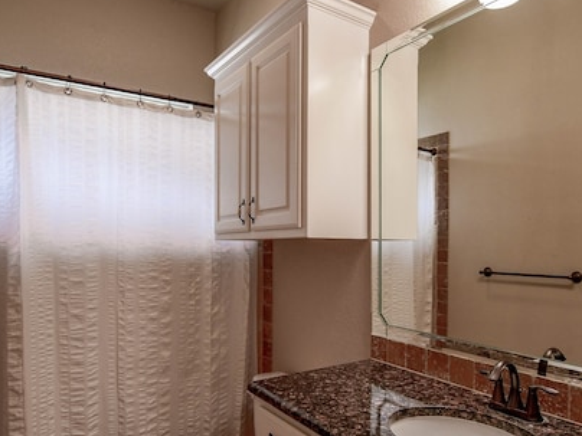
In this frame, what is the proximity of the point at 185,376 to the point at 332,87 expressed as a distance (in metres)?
1.71

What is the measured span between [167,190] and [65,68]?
0.83 meters

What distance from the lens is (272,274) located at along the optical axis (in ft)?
7.82

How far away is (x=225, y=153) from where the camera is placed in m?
2.06

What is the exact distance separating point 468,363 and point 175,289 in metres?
1.60

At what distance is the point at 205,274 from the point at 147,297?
0.31 meters

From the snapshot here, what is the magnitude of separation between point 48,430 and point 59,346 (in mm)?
379

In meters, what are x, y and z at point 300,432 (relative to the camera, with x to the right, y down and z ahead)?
(0.03, 0.56, 1.11)

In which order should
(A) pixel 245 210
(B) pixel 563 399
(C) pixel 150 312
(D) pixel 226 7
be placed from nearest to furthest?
1. (B) pixel 563 399
2. (A) pixel 245 210
3. (C) pixel 150 312
4. (D) pixel 226 7

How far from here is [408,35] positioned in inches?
58.3

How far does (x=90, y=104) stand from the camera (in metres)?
2.22

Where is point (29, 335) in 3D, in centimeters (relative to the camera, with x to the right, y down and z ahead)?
(-113, 52, 200)

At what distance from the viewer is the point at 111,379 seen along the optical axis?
7.18 feet

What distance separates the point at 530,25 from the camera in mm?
1137

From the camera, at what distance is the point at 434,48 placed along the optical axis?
1394mm

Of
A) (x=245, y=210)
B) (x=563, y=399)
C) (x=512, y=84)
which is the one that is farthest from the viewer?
(x=245, y=210)

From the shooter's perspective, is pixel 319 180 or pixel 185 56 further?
pixel 185 56

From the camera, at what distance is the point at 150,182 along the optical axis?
2335 millimetres

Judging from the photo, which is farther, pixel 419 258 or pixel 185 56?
pixel 185 56

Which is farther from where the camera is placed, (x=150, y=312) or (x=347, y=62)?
(x=150, y=312)

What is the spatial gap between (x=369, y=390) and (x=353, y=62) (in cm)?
115

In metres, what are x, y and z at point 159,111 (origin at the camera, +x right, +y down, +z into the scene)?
(-0.67, -0.55, 2.38)

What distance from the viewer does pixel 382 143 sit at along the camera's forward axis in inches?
62.4
